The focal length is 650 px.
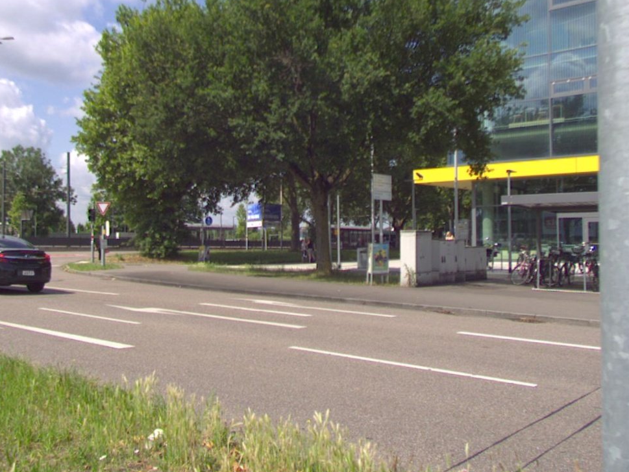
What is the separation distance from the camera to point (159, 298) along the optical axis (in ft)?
53.6

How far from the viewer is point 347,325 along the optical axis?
1153 cm

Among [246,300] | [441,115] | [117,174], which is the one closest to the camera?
[246,300]

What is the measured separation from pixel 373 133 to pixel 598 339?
34.9 feet

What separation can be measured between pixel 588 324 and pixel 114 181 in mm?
34559

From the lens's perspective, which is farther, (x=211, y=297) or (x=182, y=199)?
(x=182, y=199)

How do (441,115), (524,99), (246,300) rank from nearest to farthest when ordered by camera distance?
(246,300) < (441,115) < (524,99)

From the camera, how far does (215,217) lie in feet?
151

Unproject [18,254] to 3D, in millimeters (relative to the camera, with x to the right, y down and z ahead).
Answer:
(-7084, 446, 14952)

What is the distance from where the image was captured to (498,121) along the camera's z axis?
65.7 feet

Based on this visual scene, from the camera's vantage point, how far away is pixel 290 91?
18.6 metres

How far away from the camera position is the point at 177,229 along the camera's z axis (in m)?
41.7

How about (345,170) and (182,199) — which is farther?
(182,199)

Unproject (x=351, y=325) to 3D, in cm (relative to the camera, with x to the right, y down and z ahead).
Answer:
(63, 152, 1151)

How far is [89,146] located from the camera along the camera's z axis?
39.4 metres

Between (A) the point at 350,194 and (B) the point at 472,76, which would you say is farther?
(A) the point at 350,194

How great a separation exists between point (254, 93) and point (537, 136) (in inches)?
1104

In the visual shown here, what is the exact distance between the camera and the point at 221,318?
470 inches

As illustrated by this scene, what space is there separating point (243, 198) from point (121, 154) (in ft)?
36.8

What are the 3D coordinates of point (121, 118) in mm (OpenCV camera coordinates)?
(-11946, -7027, 38884)

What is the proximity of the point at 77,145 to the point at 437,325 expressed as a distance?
3370 centimetres

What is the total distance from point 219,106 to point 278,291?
6255 millimetres

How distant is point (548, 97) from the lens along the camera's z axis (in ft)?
110
